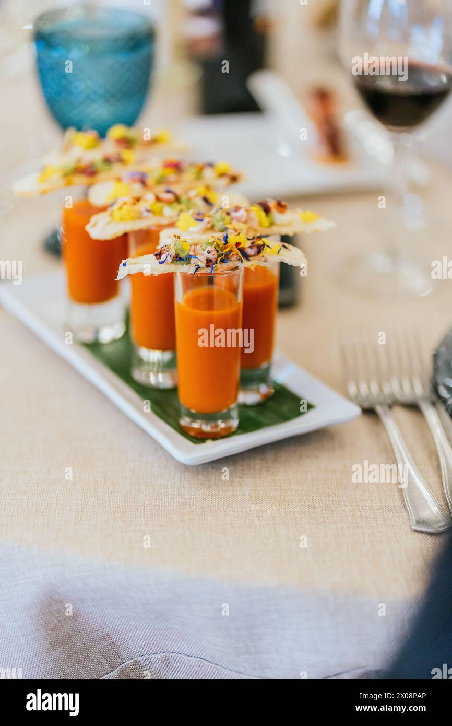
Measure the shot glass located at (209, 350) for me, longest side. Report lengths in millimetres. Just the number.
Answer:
101
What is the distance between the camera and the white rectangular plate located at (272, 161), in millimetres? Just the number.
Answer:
1083
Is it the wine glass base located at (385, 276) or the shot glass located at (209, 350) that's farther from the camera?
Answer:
wine glass base
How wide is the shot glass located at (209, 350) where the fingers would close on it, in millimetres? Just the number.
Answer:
38
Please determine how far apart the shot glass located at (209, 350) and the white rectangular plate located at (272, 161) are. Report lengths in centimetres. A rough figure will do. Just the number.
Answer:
43
